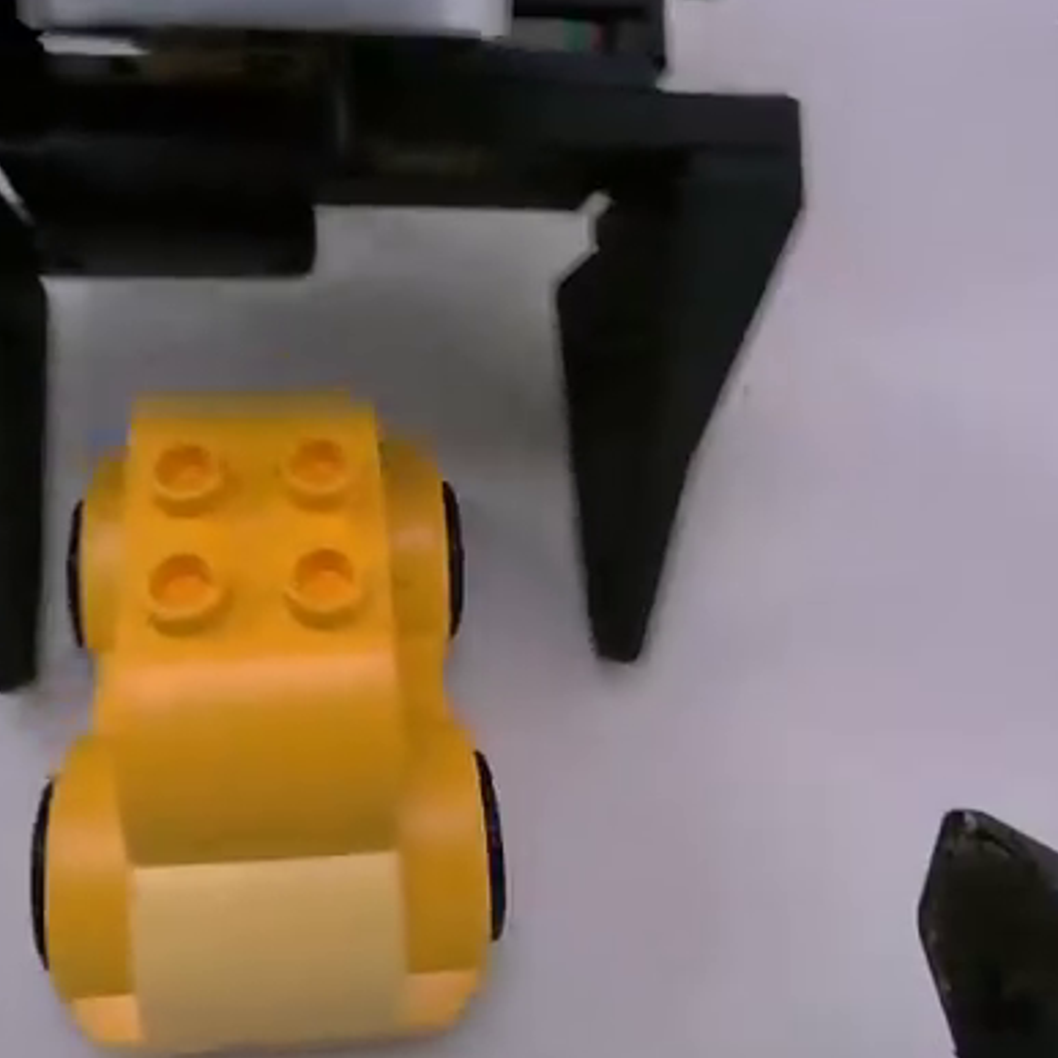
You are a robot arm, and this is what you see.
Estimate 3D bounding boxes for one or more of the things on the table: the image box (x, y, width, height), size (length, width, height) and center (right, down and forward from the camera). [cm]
- yellow toy car: [33, 396, 473, 657]; [7.2, 5.4, 6.1]; [-3.4, 2.8, 14.1] cm

